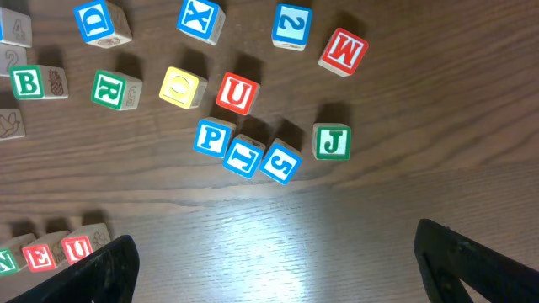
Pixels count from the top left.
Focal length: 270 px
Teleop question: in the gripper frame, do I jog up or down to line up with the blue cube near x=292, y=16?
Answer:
up
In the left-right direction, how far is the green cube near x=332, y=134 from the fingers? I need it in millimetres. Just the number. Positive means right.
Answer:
57
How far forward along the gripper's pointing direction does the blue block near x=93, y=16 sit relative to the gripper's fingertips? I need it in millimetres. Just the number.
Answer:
190
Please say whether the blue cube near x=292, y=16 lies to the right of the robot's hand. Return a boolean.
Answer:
True
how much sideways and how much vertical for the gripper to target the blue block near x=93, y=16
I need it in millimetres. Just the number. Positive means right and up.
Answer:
-153, 79
